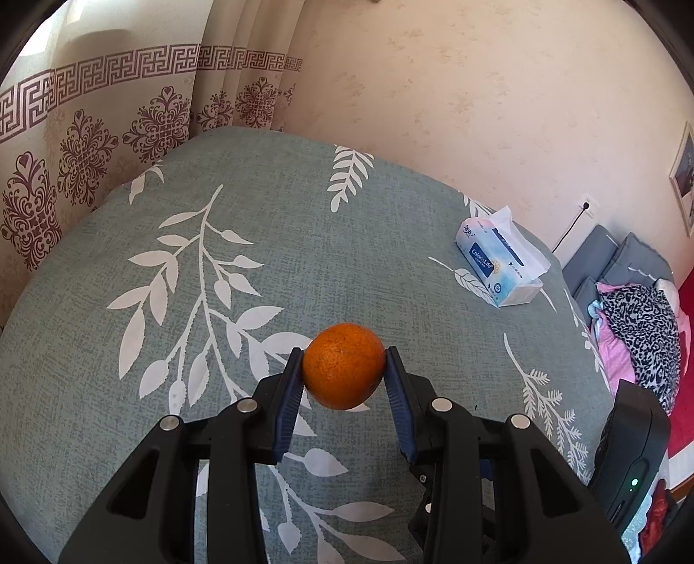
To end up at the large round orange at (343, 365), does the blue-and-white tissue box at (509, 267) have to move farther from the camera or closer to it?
Closer
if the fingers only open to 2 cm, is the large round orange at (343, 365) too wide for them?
Yes
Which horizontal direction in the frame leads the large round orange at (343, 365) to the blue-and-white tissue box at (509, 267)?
Right
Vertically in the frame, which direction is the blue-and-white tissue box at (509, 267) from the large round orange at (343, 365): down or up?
Up
